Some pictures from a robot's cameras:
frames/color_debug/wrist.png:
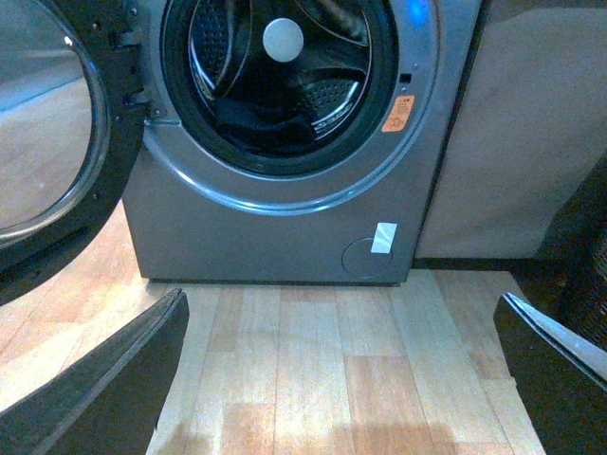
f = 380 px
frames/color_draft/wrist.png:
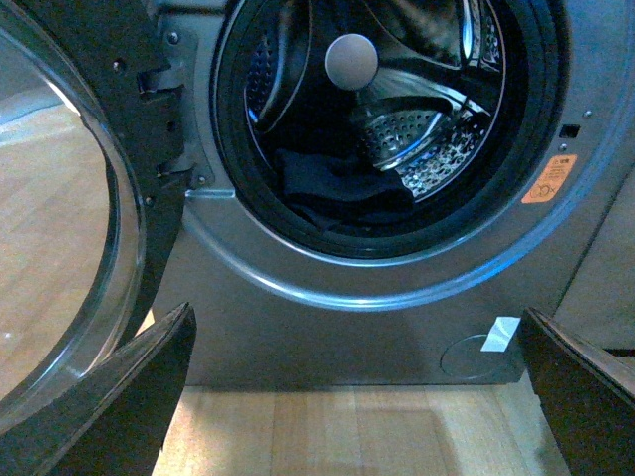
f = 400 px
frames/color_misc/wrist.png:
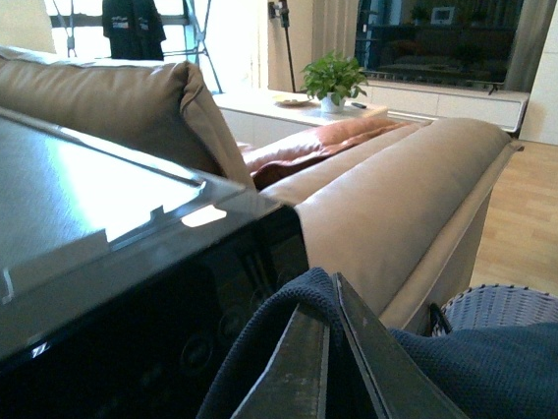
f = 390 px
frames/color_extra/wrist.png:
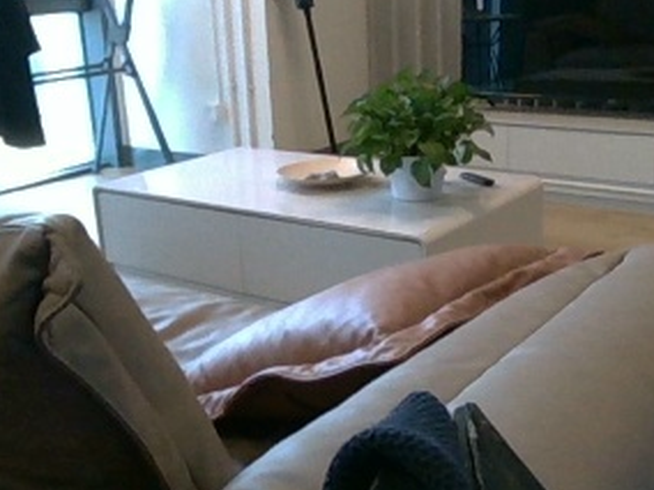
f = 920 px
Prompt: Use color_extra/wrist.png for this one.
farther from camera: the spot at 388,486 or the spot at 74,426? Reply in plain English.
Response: Depth comparison of the spot at 388,486 and the spot at 74,426: the farther is the spot at 74,426.

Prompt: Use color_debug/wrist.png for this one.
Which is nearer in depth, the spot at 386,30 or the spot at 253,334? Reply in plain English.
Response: Looking at the spot at 386,30 and the spot at 253,334, the camera sits closer to the spot at 386,30.

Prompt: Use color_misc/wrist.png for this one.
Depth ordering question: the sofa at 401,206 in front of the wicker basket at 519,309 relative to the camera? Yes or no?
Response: Yes.

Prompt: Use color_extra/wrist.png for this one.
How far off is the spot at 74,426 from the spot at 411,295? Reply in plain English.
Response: Straight-line distance, the spot at 411,295 to the spot at 74,426: 19.7 in.

